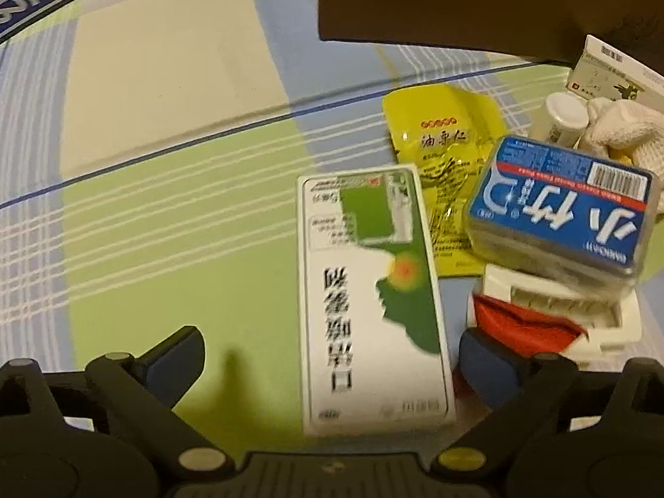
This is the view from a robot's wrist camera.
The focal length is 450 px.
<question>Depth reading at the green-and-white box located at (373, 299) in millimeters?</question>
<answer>168 millimeters</answer>
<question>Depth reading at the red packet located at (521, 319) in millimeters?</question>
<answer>145 millimeters</answer>
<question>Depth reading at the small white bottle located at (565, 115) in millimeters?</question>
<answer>207 millimeters</answer>
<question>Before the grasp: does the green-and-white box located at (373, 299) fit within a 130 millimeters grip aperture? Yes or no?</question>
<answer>yes</answer>
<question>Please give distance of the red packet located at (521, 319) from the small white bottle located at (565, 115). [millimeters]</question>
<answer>124 millimeters</answer>
